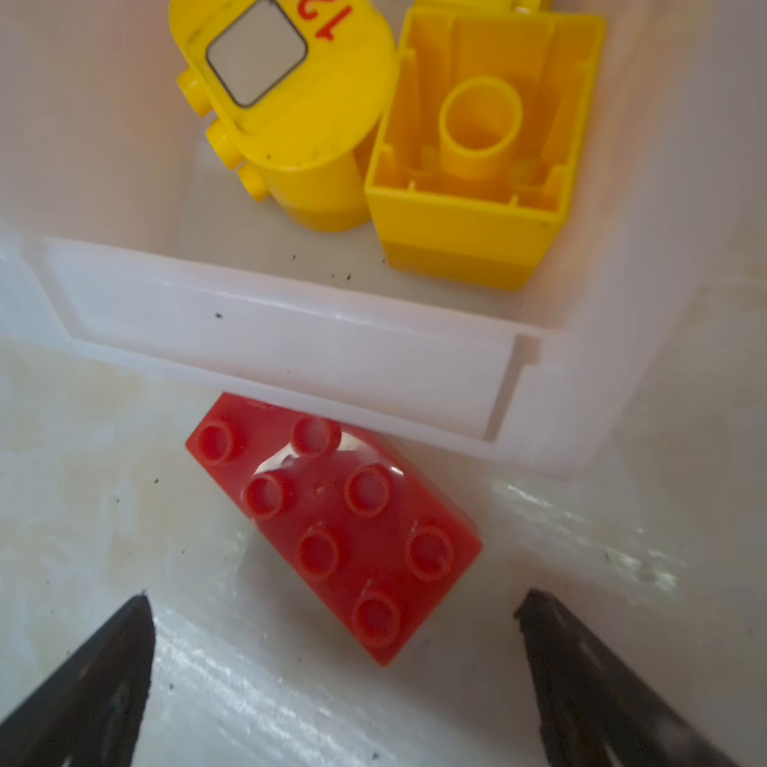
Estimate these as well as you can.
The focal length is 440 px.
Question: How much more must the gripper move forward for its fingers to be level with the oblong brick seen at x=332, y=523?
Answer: 0.3 inches

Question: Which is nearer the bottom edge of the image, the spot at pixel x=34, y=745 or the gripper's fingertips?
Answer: the spot at pixel x=34, y=745

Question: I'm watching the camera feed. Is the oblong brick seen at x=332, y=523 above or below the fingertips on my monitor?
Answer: above

